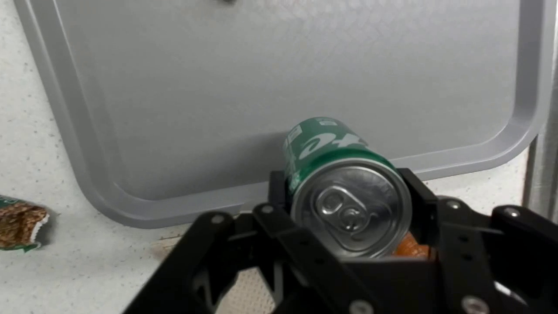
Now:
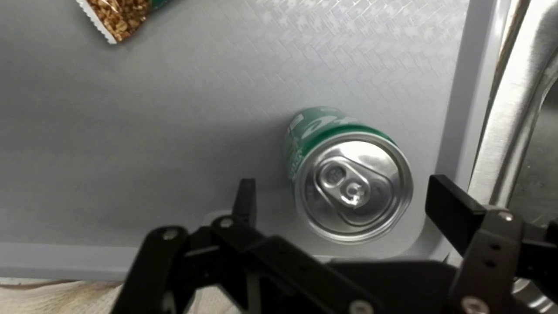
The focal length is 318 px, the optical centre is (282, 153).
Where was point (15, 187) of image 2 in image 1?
[163, 149]
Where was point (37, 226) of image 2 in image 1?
[186, 178]
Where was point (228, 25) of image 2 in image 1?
out of view
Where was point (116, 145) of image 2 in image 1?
[240, 92]
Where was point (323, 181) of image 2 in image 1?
moved
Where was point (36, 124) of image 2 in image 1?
[172, 88]
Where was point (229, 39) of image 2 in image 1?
out of view
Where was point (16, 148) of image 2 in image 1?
[159, 113]
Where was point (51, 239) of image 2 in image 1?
[199, 188]
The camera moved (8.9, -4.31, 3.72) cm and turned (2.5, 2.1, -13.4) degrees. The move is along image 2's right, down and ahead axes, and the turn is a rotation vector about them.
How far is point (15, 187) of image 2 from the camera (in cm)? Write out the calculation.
Match in image 1: (163, 149)
Lens distortion: small
Without the rotation = (163, 149) rotated by (-2.5, -2.1, 13.4) degrees = (152, 134)
Disparity in x = 152 - 15 = 137 px
Pixels from centre = 152 - 282 = -130 px
Depth = (focal length · move right - pixels from centre · move ahead) / disparity = (318 · 8.9 - (-130) · 3.72) / 137 = (2830.2 - (-483.6)) / 137 = 3313.8 / 137 = 24.2 cm
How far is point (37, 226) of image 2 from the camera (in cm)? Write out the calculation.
Match in image 1: (186, 178)
Lens distortion: small
Without the rotation = (186, 178) rotated by (-2.5, -2.1, 13.4) degrees = (168, 168)
Disparity in x = 168 - 37 = 131 px
Pixels from centre = 168 - 282 = -114 px
Depth = (focal length · move right - pixels from centre · move ahead) / disparity = (318 · 8.9 - (-114) · 3.72) / 131 = (2830.2 - (-424.08)) / 131 = 3254.28 / 131 = 24.8 cm
